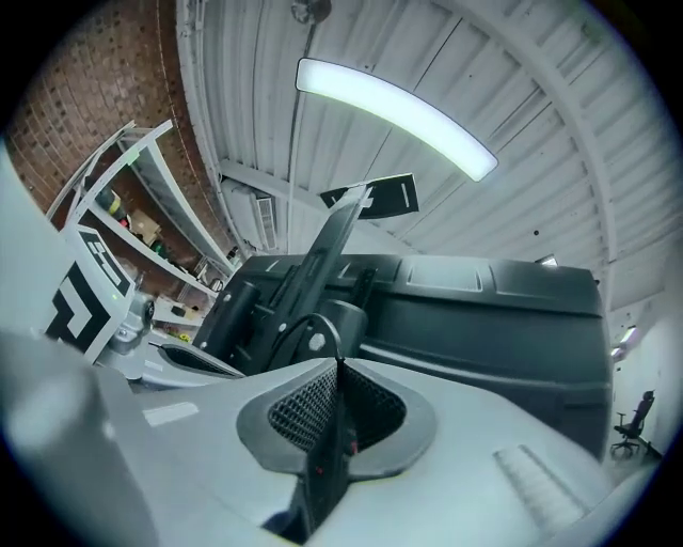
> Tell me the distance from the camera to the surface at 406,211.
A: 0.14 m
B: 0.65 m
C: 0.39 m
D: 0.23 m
C
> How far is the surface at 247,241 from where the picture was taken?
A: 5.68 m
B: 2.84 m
B
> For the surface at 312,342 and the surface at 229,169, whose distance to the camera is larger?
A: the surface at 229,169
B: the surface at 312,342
A
